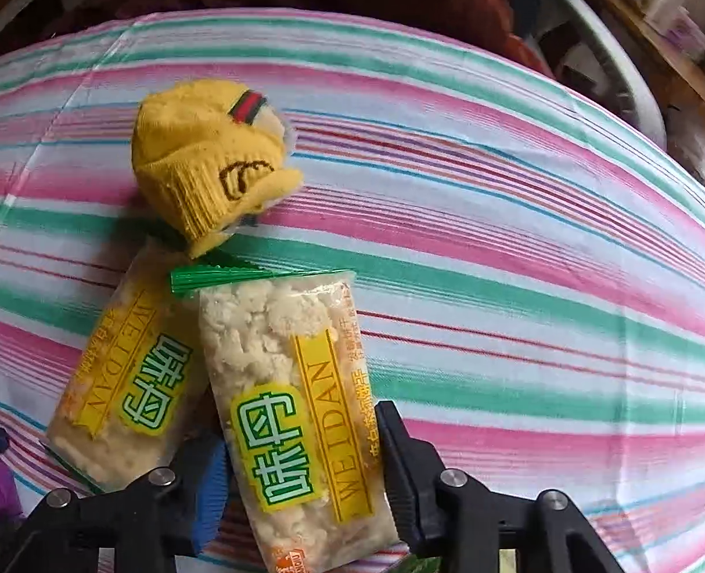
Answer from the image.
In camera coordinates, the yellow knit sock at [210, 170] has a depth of 4.0 in.
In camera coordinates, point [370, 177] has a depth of 6.3 in.
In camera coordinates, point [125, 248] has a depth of 5.2 in.
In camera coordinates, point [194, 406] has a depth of 4.0 in.
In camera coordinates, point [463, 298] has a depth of 5.7 in.
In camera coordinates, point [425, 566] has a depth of 3.4 in.
